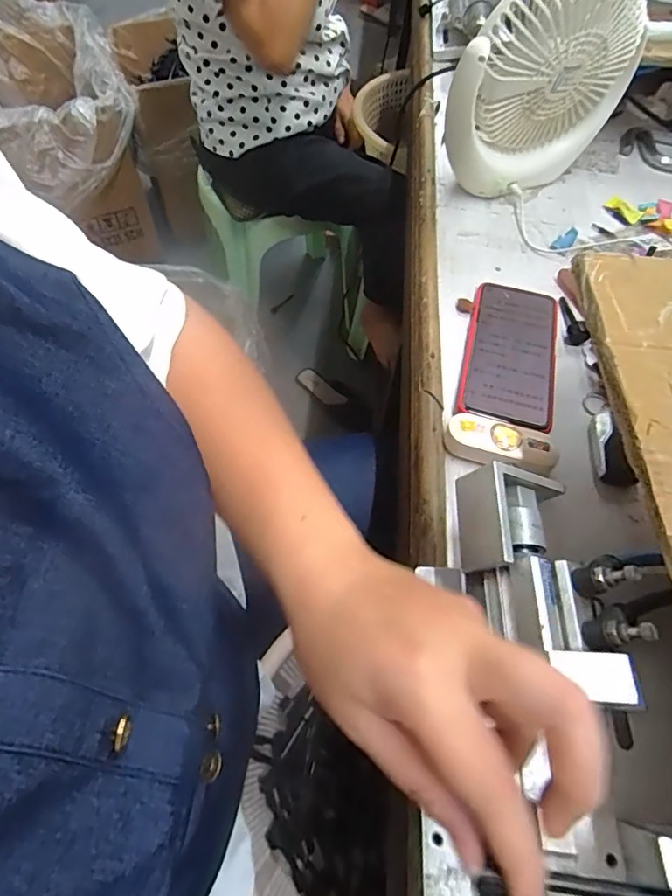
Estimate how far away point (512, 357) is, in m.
0.457
